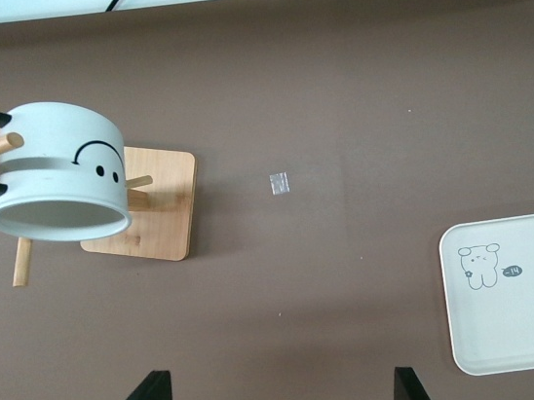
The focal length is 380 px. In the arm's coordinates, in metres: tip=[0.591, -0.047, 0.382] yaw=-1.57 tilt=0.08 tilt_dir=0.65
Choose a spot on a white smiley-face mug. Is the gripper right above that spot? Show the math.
White smiley-face mug: at (64, 179)
Going straight down, the gripper lands at: (315, 270)
Gap right in the picture ~ -0.169 m
Gap up in the picture ~ 0.103 m
Picture right, in the arm's axes = (cos(yaw), sin(yaw)) = (cos(-1.57), sin(-1.57)) = (0.001, -1.000)
Picture up, in the arm's axes = (-sin(yaw), cos(yaw)) = (1.000, 0.001)
Move = gap right * picture right + gap up * picture up = -0.169 * (0.001, -1.000) + 0.103 * (1.000, 0.001) = (0.103, 0.169) m
Target = tip + move = (0.591, -0.047) + (0.103, 0.169) = (0.694, 0.122) m
Length of the move = sqrt(0.103**2 + 0.169**2) = 0.198 m
Lined up (within 0.02 m)? 0.198 >= 0.02, so no
